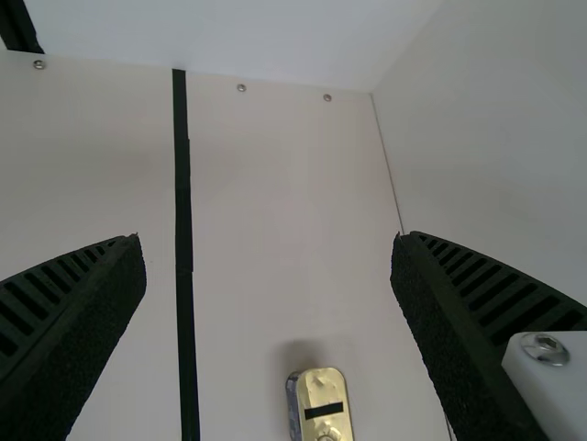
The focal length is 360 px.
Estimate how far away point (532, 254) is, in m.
0.36
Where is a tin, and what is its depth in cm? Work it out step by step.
Location: (316, 390)
Opposite edges: (288, 408), (348, 403)
Apparent size = sqrt((348 - 288)**2 + (408 - 403)**2) = 60 px
True size ~ 6.3 cm
Distance from the camera = focal length * true size / apparent size = 360 * 6.3 / 60 = 37.8 cm
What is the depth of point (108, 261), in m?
0.10
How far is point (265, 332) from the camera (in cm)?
42.0
